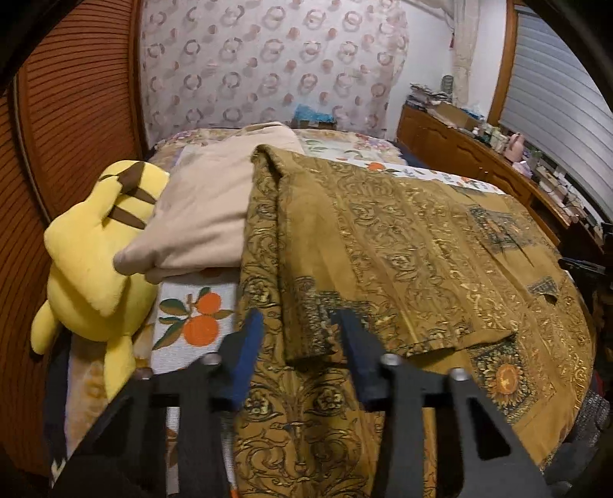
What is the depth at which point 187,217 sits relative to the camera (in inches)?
7.14

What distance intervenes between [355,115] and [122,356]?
231.2 cm

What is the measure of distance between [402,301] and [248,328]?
0.382 feet

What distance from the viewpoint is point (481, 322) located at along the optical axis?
153 millimetres

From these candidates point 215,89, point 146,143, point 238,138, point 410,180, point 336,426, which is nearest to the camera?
point 336,426

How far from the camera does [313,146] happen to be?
3.638 ft

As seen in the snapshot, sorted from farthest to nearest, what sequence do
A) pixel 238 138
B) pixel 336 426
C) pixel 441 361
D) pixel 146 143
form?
pixel 146 143, pixel 238 138, pixel 441 361, pixel 336 426

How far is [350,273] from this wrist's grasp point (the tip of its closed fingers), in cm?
6.2

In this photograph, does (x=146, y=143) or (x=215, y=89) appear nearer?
(x=146, y=143)

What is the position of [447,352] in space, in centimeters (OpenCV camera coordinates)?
(10.6, 6.8, 13.8)

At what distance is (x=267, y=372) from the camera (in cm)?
12.8

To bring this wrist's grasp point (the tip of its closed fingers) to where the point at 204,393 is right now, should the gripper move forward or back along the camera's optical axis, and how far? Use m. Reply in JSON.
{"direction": "back", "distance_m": 0.070}

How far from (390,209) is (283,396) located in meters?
0.213

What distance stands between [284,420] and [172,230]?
0.158 metres

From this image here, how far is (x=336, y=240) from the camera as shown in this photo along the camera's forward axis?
0.194 m

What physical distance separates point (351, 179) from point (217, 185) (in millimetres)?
154

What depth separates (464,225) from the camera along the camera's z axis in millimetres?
254

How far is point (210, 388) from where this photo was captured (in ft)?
0.214

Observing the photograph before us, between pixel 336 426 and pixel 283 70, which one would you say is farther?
pixel 283 70

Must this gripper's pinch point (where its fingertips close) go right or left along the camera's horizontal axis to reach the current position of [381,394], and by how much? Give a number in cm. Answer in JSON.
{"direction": "right", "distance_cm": 2.6}

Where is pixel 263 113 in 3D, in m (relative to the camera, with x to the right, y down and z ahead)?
(-0.312, -1.228, 1.717)

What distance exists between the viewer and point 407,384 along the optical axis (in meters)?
0.063

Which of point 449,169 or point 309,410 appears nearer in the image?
point 309,410

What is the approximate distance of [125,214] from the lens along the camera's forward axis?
1.123 feet

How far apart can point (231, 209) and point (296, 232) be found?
0.197ft

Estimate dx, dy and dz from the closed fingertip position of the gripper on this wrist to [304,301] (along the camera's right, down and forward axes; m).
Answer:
(0.003, -0.009, 0.014)

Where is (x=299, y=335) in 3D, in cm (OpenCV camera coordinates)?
(-0.1, 4.5, 13.5)
